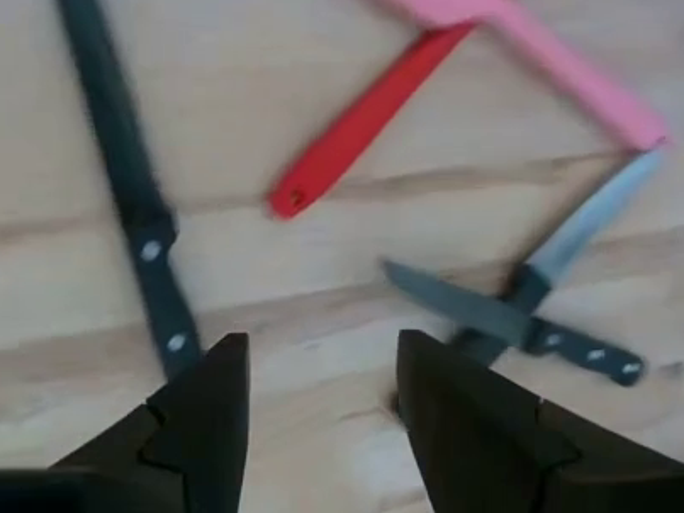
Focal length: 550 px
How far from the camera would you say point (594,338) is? Roughly 31.1 centimeters.
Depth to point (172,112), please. Roughly 19.0 centimeters.
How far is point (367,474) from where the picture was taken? Roughly 29.3 centimeters.
